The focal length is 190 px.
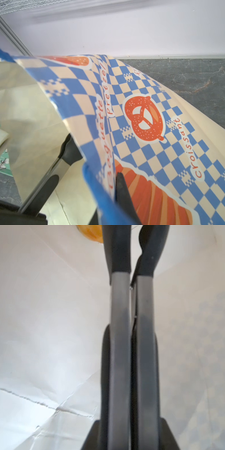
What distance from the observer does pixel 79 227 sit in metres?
0.234

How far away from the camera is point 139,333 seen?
72 millimetres

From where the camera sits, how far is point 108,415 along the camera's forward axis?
6.8cm

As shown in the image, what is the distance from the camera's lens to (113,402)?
0.067 metres

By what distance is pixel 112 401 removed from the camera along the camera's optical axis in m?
0.067

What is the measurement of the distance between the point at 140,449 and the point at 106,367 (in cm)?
2.8

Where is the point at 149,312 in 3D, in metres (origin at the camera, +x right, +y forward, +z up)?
(0.015, 0.073, 0.009)

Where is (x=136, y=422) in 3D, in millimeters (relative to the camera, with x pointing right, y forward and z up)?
(9, 68, -27)

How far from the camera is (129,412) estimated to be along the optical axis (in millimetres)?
68

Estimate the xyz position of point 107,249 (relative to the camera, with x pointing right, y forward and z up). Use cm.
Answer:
(-0.2, 7.9, 3.5)

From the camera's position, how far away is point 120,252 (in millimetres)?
74

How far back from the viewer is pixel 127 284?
2.88 inches

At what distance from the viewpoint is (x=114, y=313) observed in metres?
0.072
